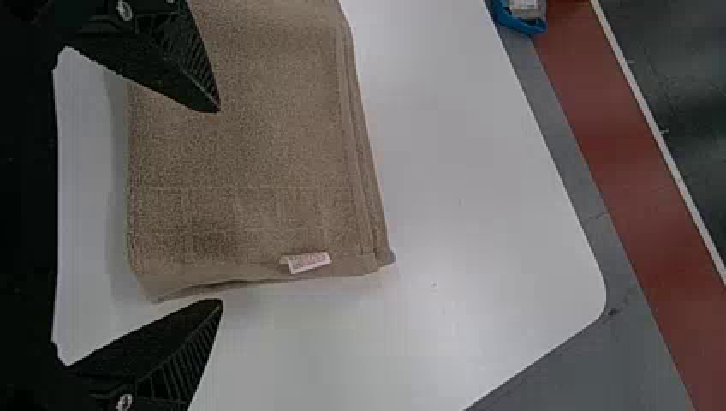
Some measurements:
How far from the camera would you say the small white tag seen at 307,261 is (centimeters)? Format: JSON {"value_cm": 24.2}
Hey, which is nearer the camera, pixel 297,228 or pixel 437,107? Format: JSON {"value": "pixel 297,228"}
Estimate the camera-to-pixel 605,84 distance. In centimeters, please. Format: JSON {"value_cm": 226.8}
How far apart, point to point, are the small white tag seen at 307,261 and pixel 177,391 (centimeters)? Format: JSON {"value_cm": 12.2}
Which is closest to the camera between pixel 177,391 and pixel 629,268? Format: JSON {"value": "pixel 177,391"}
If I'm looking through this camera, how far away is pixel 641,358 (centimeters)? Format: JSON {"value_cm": 169.0}
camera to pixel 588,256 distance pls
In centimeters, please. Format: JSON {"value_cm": 40.6}
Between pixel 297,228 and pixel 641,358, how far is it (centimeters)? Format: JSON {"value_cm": 205.3}
